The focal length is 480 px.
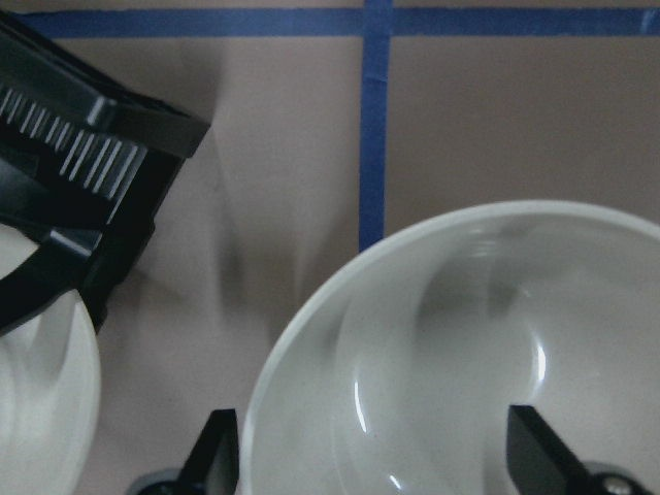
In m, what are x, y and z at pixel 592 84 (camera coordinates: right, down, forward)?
(0.097, -0.062, 0.179)

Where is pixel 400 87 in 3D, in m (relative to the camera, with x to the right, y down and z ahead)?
(0.025, -0.061, 0.179)

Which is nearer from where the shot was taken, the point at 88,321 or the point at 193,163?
the point at 88,321

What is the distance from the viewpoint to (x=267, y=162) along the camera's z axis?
185 millimetres

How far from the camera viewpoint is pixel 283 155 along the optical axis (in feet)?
0.605

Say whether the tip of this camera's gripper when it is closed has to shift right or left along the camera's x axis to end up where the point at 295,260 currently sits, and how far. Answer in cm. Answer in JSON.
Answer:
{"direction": "left", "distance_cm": 2.7}

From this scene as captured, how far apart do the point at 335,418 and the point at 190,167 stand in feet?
0.367

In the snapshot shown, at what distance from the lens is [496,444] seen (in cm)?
20.3

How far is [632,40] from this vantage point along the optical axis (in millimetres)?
176

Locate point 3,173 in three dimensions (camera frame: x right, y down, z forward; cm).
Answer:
(-11.6, -2.7, 16.8)

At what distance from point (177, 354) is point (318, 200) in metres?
0.087

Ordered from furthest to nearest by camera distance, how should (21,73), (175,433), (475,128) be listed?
(175,433)
(475,128)
(21,73)

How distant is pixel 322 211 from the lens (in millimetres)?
188

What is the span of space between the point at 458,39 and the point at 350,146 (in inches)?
2.18

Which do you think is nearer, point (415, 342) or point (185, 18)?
point (185, 18)

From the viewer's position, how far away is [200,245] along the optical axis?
0.192 metres

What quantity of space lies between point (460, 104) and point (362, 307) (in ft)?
0.281

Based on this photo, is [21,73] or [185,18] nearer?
[21,73]

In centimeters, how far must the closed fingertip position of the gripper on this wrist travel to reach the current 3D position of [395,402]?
3.8

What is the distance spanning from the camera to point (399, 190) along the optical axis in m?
0.187

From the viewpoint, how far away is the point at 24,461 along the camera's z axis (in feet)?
0.473

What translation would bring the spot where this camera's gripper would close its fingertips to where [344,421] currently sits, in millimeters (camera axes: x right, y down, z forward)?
(-8, 10, 26)

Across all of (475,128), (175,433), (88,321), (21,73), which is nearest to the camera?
(21,73)

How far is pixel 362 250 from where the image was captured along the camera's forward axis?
191 millimetres

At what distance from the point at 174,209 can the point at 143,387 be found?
0.078 metres

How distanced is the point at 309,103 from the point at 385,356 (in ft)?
0.341

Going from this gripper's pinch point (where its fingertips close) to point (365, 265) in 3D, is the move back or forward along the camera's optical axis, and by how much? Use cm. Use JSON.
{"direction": "back", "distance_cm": 4.3}
